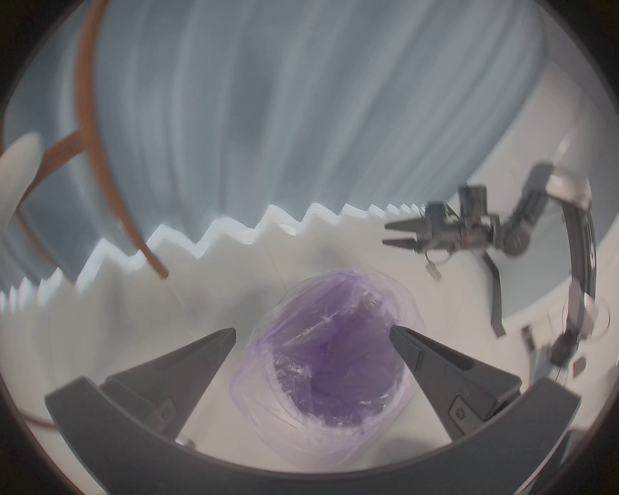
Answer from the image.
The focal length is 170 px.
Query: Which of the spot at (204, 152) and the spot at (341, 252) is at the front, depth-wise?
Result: The spot at (204, 152).
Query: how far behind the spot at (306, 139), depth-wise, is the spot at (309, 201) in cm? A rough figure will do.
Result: 14 cm.
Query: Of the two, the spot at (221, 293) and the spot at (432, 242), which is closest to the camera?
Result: The spot at (432, 242).
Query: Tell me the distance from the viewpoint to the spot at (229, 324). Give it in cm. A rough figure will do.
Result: 37 cm.
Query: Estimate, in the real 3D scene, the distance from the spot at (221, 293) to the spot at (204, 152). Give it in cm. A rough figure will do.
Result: 35 cm.
